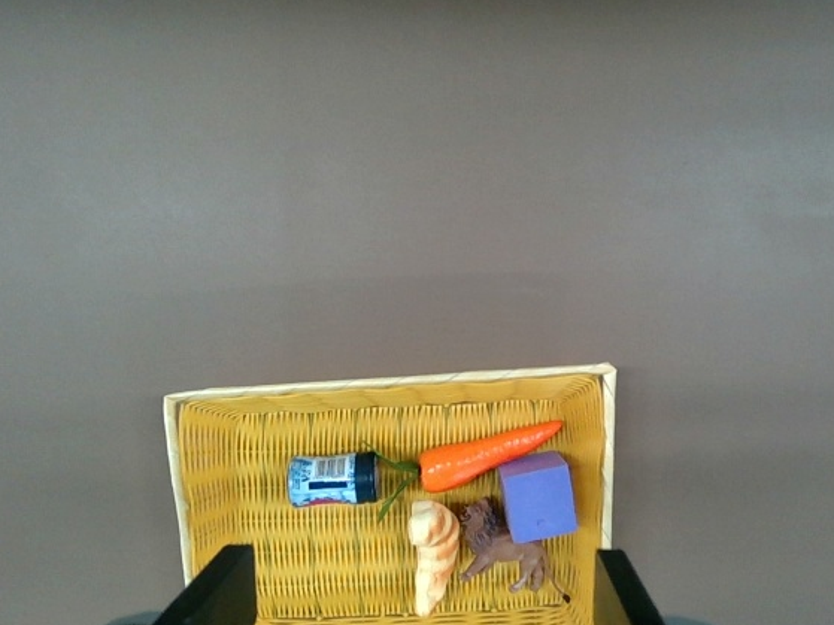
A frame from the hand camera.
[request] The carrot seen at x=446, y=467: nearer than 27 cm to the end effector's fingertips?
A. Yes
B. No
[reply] B
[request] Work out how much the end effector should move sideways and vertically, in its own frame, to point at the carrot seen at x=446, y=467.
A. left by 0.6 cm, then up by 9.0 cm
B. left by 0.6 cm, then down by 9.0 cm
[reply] B
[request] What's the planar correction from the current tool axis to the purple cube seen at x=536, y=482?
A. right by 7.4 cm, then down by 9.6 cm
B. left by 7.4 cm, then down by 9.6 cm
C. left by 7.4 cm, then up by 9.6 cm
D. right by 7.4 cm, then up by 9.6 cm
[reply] A
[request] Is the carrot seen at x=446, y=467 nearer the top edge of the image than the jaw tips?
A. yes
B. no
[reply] A
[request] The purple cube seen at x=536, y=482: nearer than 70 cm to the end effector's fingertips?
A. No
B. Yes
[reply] B
